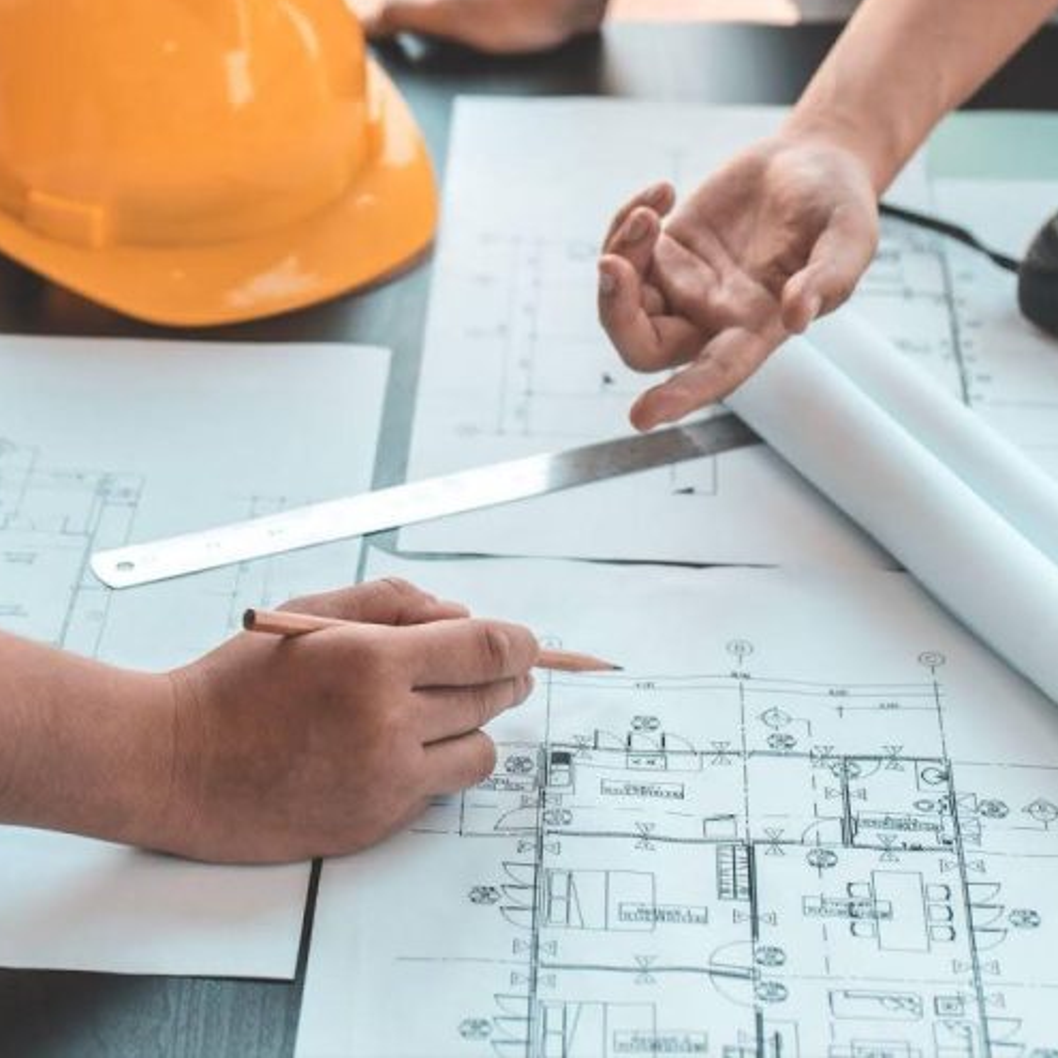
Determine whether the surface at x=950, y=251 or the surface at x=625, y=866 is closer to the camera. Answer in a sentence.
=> Of the surface at x=950, y=251 and the surface at x=625, y=866, the one in front from the camera's view is the surface at x=625, y=866.
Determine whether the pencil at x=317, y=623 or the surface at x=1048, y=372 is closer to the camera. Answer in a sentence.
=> Of the pencil at x=317, y=623 and the surface at x=1048, y=372, the one in front from the camera's view is the pencil at x=317, y=623.
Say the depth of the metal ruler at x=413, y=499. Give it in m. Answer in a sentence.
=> The image puts the metal ruler at x=413, y=499 at a depth of 1.23 m.
